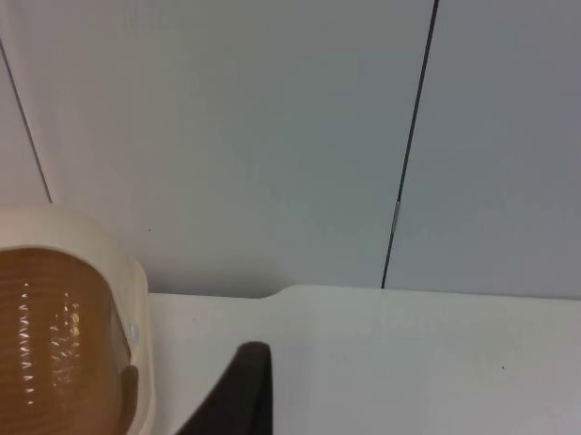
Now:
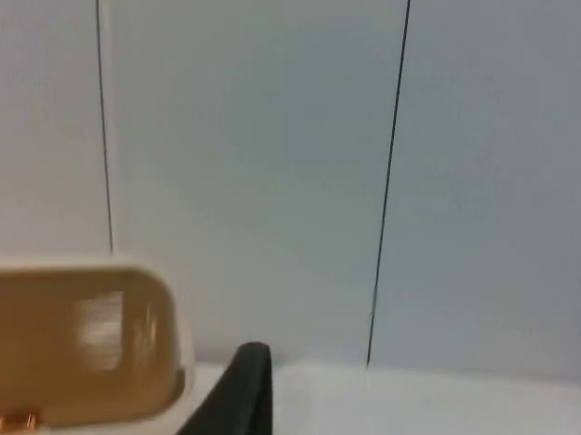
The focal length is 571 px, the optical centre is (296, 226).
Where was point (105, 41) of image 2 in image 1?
out of view
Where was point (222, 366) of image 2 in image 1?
[201, 291]
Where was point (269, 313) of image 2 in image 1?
[256, 233]
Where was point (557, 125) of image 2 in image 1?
out of view
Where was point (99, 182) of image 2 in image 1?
out of view
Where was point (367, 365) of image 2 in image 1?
[378, 288]
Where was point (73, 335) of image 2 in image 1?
out of view
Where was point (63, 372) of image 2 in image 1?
out of view
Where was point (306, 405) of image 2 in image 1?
[304, 350]
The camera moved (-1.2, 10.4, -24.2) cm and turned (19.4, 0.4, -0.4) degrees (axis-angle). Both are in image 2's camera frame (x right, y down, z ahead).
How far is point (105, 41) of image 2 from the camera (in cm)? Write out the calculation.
In image 1: out of view, so can't triangulate
Depth ≈ 75.2 cm
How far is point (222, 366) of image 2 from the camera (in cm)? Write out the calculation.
In image 1: (201, 291)
Lens distortion: small
Corrected for the turn = (201, 291) rotated by (-19.4, -0.4, 0.4) degrees = (185, 503)
Disparity in y = 503 − 366 = 137 px
Pixels from centre = 503 − 226 = 277 px
Depth = (focal length × move down − pixels from centre × move ahead) ÷ disparity = (571 × 10.4 − 277 × (-24.2)) ÷ 137 = (5938.4 − (-6703.4)) ÷ 137 = 12641.8 ÷ 137 = 92.3 cm
